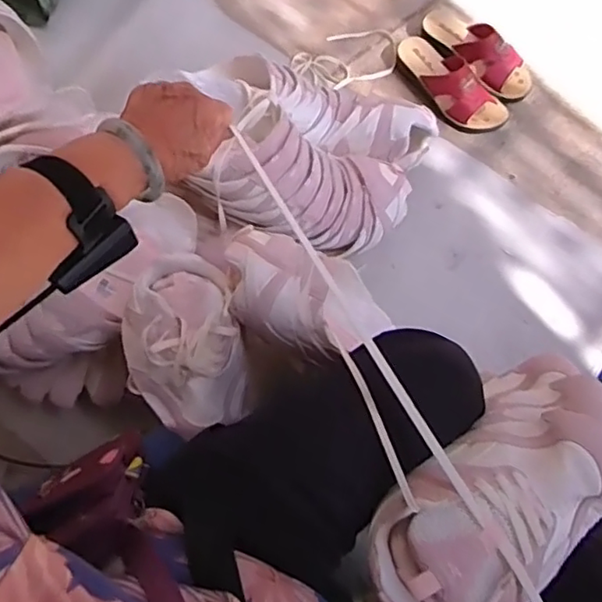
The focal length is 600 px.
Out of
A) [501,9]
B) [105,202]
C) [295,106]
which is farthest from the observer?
[501,9]

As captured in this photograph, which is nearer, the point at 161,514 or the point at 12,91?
the point at 161,514

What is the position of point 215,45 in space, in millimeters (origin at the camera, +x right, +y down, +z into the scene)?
(-157, -469, 1086)

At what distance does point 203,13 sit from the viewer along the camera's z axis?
1.10m

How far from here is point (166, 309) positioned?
2.166ft

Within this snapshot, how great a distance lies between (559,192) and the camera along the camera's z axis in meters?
1.03

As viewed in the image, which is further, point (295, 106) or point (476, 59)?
point (476, 59)

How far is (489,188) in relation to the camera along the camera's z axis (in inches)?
39.79

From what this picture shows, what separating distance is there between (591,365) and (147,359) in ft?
2.21

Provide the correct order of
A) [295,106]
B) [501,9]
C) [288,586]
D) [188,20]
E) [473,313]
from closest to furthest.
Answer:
[288,586], [295,106], [473,313], [188,20], [501,9]

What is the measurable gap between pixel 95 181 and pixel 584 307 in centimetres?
84.3

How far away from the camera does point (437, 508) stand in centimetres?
45.9

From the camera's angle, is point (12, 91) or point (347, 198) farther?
point (12, 91)

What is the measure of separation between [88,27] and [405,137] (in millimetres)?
643

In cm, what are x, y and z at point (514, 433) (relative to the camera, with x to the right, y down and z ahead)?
(17.7, 11.0, 50.4)

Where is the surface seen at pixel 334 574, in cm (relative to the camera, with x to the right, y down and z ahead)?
(2.9, 23.7, 53.1)

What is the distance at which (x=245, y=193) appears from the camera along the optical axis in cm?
77.0

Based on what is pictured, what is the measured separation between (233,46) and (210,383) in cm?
69.0

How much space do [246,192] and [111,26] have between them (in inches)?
22.49

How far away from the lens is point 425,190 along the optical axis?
1005 millimetres

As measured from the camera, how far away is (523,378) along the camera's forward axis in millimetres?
609

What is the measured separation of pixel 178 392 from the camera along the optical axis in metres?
0.67

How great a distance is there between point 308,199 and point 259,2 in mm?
559
